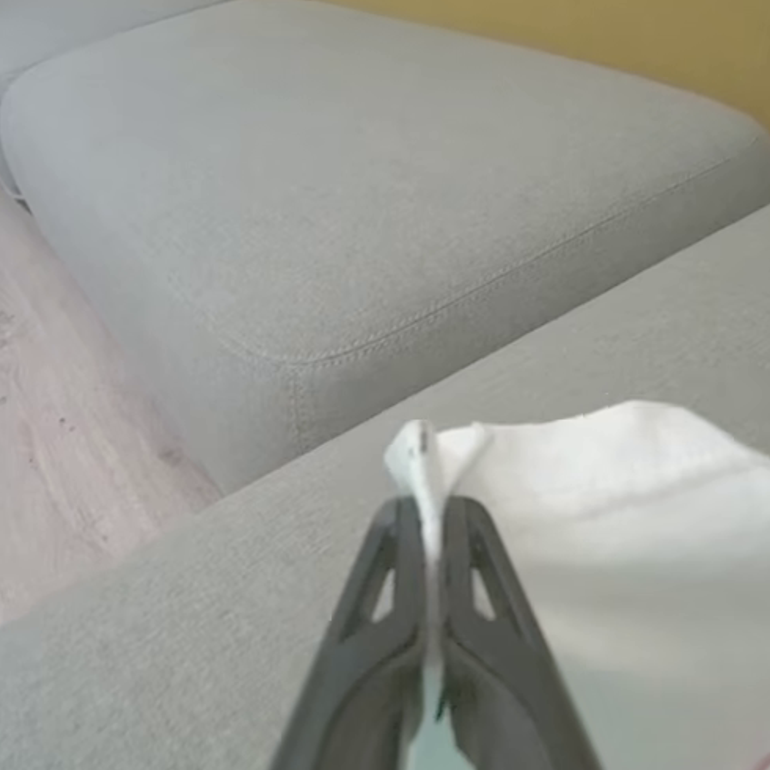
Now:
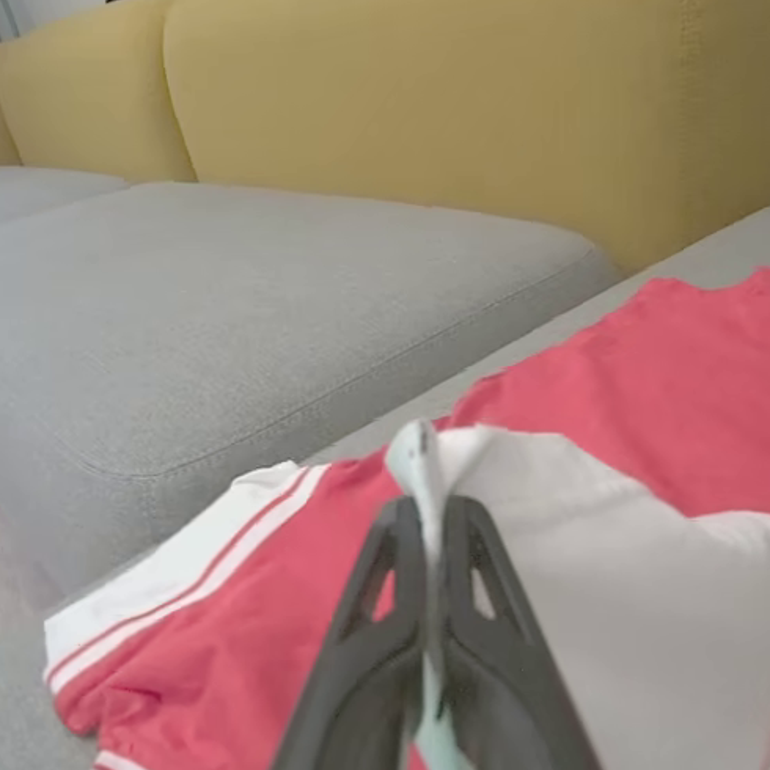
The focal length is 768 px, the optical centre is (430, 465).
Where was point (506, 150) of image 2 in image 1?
[674, 3]
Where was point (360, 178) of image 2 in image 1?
[497, 13]
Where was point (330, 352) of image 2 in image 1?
[478, 243]
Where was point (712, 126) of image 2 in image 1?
out of view
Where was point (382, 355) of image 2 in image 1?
[531, 251]
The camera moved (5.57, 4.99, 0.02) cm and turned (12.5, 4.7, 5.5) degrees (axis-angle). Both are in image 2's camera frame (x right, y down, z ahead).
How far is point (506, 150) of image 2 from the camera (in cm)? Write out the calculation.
In image 1: (674, 3)
Lens distortion: too large to triangulate
Depth by eye ≈ 85.8 cm
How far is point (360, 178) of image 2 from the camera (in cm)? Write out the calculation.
In image 1: (497, 13)
Lens distortion: small
Without the rotation = (497, 13) rotated by (-12.5, -4.7, -5.5) degrees = (399, 215)
Disparity in x = 399 − 360 = 39 px
Pixels from centre = 399 − 430 = -31 px
Depth = (focal length × move right − pixels from centre × move ahead) / disparity = (768 × 5.57 − (-31) × 0.02) / 39 = (4277.76 − (-0.62)) / 39 = 4278.38 / 39 = 109.7 cm
